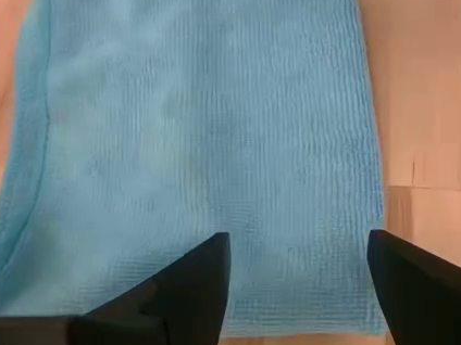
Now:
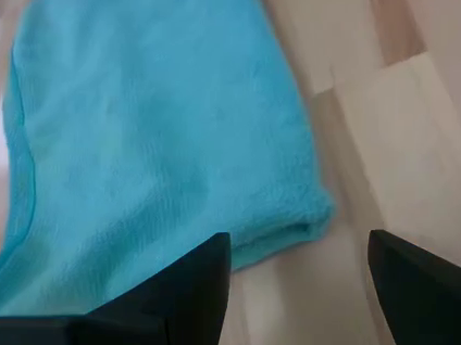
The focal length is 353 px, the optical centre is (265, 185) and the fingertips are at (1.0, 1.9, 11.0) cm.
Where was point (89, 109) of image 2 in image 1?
[139, 89]
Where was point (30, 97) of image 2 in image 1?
[63, 37]
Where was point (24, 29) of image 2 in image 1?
out of view
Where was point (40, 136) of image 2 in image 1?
[65, 94]
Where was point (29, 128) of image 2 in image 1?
[53, 78]
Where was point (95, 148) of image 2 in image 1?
[137, 144]
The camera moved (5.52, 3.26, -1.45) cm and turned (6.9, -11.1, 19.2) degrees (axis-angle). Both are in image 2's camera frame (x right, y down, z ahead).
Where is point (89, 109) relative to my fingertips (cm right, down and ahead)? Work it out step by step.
Same point in image 1: (139, 89)
Lens distortion: small
Without the rotation = (139, 89) rotated by (-6.9, 11.1, -19.2) degrees = (197, 169)
Disparity in x = 197 − 89 = 108 px
Pixels from centre = 197 − 265 = -68 px
Depth = (focal length × move right − pixels from centre × move ahead) / disparity = (353 × 5.52 − (-68) × (-1.45)) / 108 = (1948.56 − 98.6) / 108 = 1849.96 / 108 = 17.1 cm
Right of the camera = (x − centre x) × depth / focal length = (89 − 265) × 17.1 / 353 = -8.5 cm
Down from the camera = (y − centre y) × depth / focal length = (109 − 185) × 17.1 / 353 = -3.7 cm
Offset = (right, down, depth) − fingertips = (-8.5, -3.7, 17.1) − (1.0, 1.9, 11.0) = (-9.5, -5.6, 6.1) cm
Between the fingers? no
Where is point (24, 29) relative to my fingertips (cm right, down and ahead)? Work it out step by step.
Same point in image 1: out of view, so can't triangulate
Estimated depth ≈ 21.0 cm
Right of the camera ≈ -14.5 cm
Down from the camera ≈ -9.4 cm
Offset = (right, down, depth) − fingertips = (-14.5, -9.4, 21.0) − (1.0, 1.9, 11.0) = (-15.5, -11.3, 10.0) cm
Between the fingers? no
